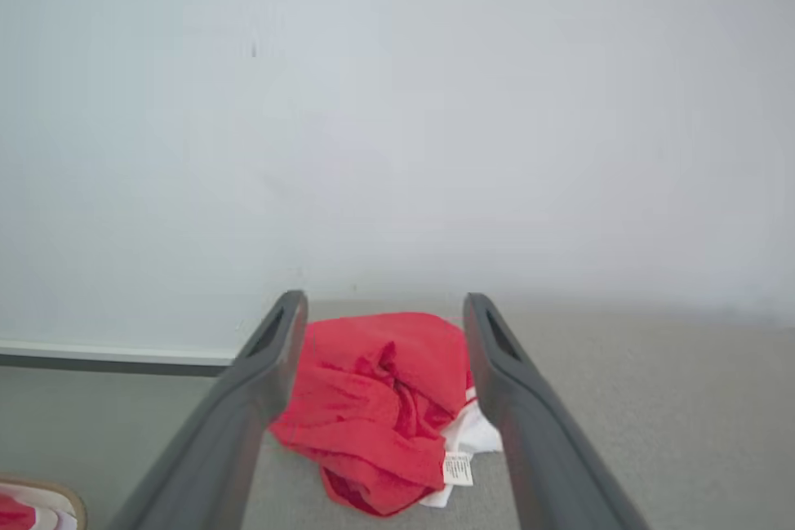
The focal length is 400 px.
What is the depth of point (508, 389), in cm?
7.9
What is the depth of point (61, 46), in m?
0.41
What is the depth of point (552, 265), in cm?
66.5
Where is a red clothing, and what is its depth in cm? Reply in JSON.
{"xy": [382, 382], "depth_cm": 31.6}
